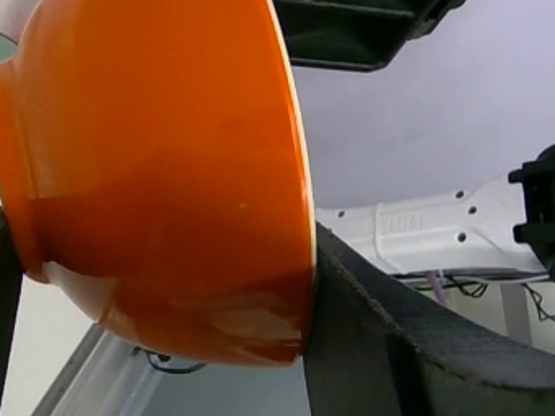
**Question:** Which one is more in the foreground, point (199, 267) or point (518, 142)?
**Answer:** Point (199, 267)

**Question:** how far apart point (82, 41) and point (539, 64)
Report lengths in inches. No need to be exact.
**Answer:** Approximately 28 inches

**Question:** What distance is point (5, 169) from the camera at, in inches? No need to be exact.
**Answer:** Approximately 5 inches

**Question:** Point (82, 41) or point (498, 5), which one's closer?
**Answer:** Point (82, 41)

